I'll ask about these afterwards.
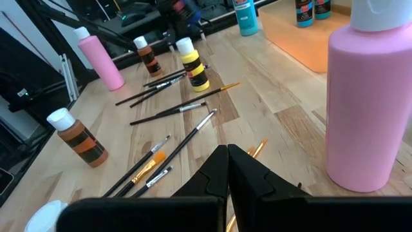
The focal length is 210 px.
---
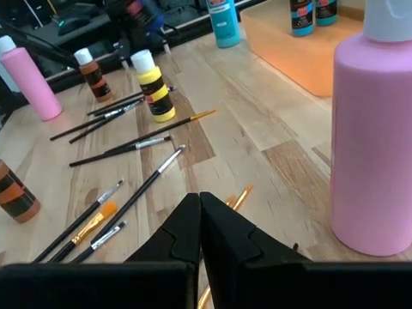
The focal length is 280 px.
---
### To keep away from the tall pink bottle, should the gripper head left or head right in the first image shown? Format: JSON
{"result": "left"}

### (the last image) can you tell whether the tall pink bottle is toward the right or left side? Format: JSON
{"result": "right"}

